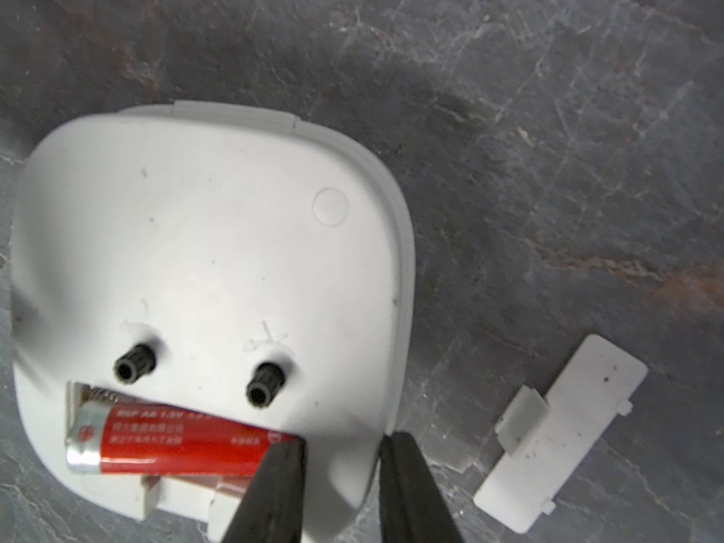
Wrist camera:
**Question:** depth from camera for the battery
Options: 0.045 m | 0.097 m
**Answer:** 0.097 m

**Question:** How far does the battery extend at its longest?
Options: 0.047 m | 0.123 m | 0.076 m | 0.029 m
**Answer:** 0.047 m

